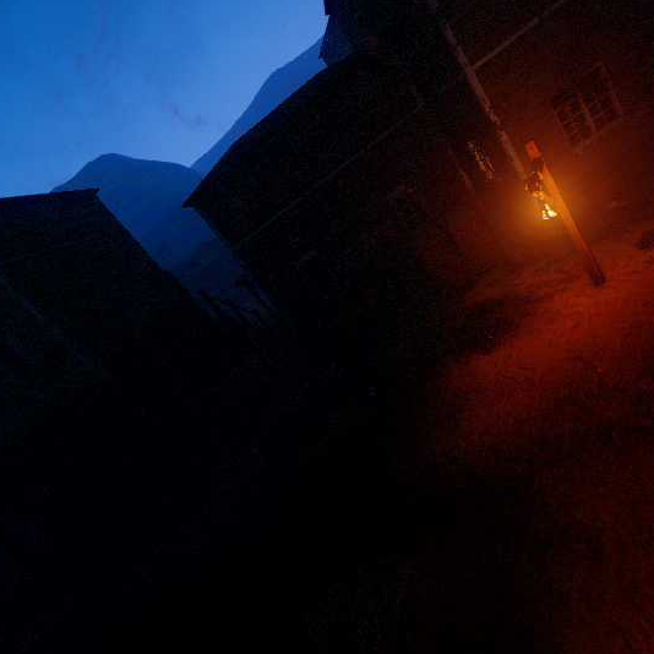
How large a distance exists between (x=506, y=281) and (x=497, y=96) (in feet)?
15.3

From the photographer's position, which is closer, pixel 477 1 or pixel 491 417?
pixel 491 417

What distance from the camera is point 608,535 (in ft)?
15.2

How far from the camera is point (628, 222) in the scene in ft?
30.0

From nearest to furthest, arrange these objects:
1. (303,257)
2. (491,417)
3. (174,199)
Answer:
(491,417), (303,257), (174,199)

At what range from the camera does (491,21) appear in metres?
8.68

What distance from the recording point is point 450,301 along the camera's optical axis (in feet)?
38.1

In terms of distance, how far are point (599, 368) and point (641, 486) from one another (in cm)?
225

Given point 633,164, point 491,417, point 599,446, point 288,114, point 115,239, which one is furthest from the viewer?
point 115,239

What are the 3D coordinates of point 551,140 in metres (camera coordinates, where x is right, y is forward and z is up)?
(5.75, 9.62, 4.78)

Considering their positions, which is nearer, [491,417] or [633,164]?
[491,417]

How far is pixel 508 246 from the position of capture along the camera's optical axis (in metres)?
11.2

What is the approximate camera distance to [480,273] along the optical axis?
38.8 ft

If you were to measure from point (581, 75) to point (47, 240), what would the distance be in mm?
17929

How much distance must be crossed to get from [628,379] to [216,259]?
38.5 meters

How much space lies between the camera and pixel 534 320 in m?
8.53

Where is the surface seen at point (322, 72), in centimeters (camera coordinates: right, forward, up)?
(-13, 1299, 870)

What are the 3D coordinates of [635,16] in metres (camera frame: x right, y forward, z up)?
(7.15, 8.54, 7.21)

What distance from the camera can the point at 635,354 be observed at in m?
6.24

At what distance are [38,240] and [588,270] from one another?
17463 mm

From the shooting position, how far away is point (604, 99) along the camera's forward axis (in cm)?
937

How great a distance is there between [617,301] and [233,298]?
3300 cm

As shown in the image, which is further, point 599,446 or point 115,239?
point 115,239
